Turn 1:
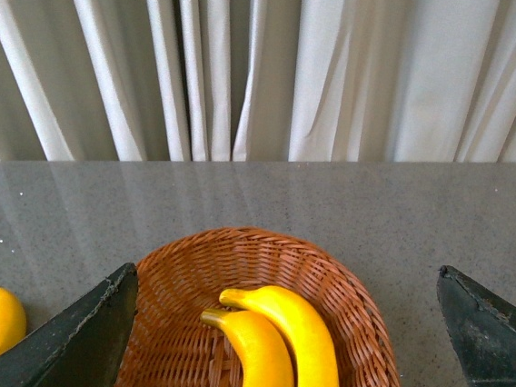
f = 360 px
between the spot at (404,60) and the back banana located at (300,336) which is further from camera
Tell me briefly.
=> The spot at (404,60) lies farther out.
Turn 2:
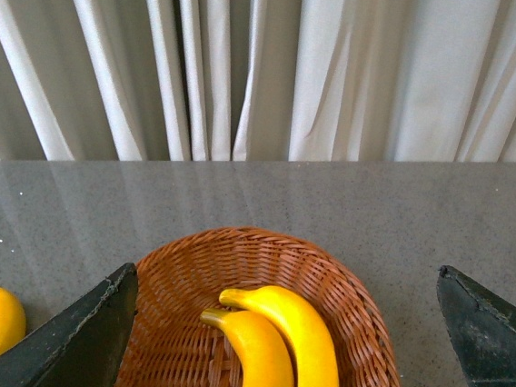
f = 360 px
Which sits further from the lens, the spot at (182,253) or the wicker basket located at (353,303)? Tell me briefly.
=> The spot at (182,253) is the more distant one.
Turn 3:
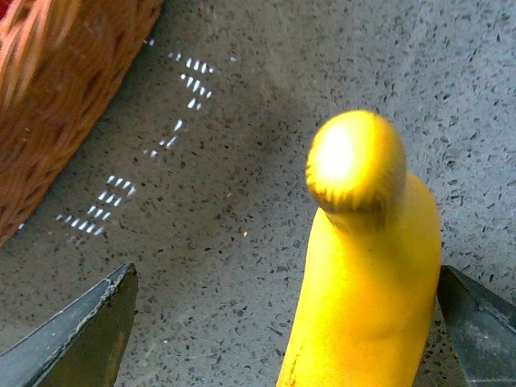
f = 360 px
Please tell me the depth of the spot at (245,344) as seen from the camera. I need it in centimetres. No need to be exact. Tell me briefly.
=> Somewhere near 15 centimeters.
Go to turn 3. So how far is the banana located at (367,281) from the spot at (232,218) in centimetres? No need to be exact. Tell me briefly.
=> roughly 8 centimeters
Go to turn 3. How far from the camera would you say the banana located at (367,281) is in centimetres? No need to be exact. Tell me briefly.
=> That's 8 centimeters.
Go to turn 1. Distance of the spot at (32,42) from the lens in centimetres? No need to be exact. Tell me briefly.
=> Approximately 54 centimeters.
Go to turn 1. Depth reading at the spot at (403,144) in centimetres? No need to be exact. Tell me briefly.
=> 62 centimeters or so.
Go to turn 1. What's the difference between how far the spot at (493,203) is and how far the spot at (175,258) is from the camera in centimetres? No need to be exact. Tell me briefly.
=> I'd say 17 centimeters.
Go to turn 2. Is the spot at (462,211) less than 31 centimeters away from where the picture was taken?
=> nope
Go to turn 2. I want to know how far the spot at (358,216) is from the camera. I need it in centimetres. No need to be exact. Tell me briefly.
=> I'd estimate 50 centimeters.
